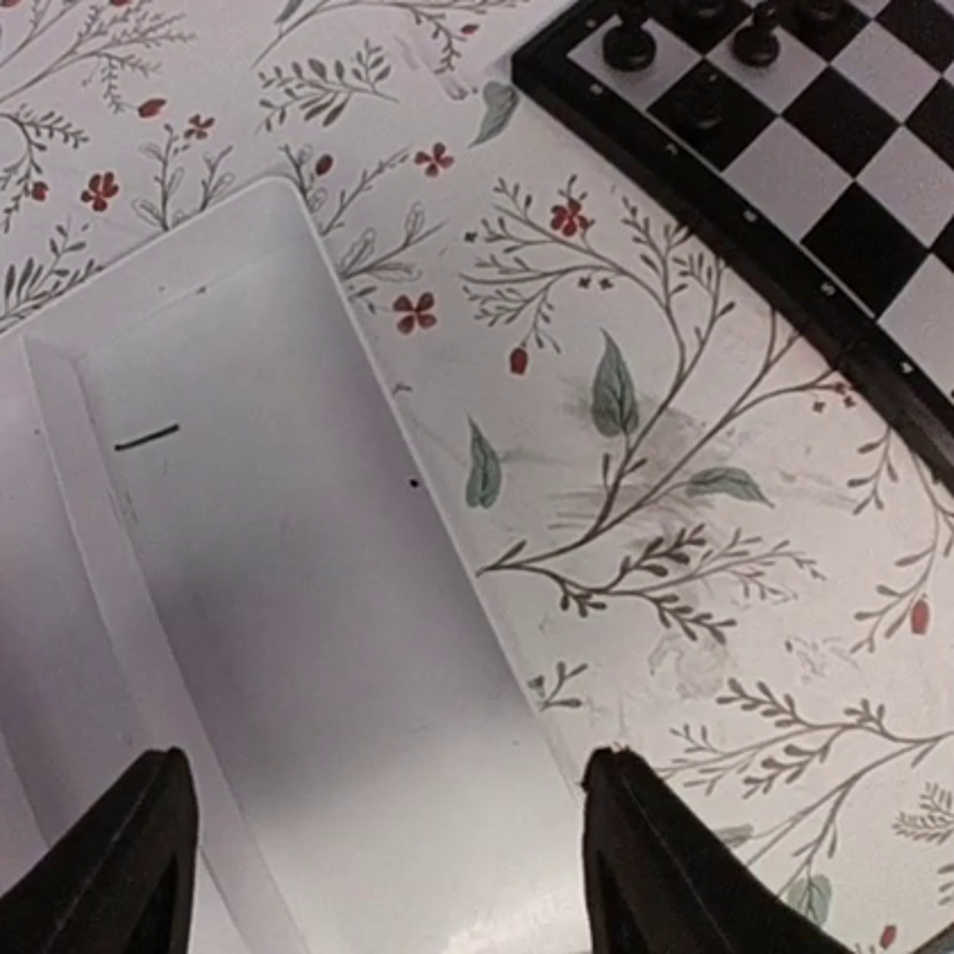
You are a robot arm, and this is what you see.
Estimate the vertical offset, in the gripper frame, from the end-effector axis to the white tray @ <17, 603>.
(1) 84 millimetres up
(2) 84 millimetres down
(2)
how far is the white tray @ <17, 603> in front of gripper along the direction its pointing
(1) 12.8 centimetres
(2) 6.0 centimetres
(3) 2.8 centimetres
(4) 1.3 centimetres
(1)
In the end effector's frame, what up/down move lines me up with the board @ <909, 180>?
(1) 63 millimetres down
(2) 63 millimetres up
(2)
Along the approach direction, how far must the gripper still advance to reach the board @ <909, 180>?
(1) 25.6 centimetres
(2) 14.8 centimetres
(2)
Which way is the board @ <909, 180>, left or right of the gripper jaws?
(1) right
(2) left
(1)
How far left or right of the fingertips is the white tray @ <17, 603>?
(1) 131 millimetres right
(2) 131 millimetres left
(2)
